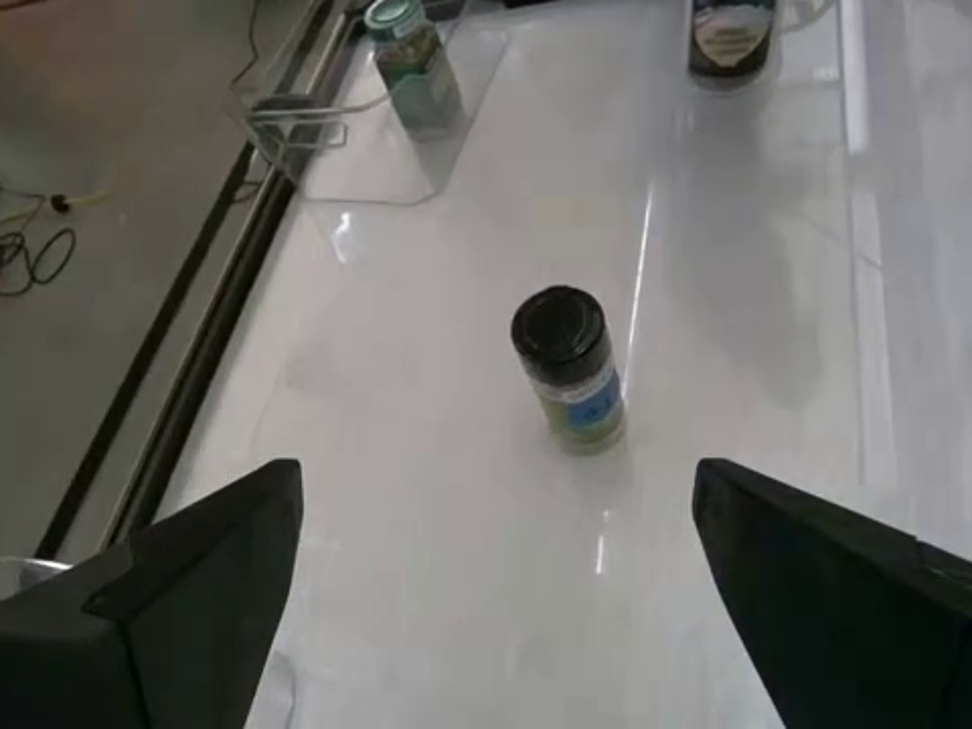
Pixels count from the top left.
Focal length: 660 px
Prompt: Would the black-lidded spice jar make it through a 0.06 metres-wide passage?
(a) Yes
(b) No
Response: a

Prompt: Find the depth of the black-lidded spice jar.
(a) 0.148 metres
(b) 0.072 metres
(c) 0.302 metres
(d) 0.035 metres
Response: c

